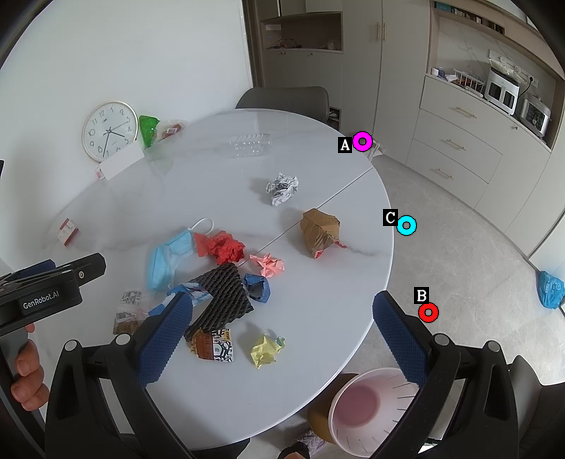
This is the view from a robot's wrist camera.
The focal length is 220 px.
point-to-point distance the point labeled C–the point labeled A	0.967 m
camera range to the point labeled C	1.348 m
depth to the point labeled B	0.955 m
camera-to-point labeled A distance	1.854 m
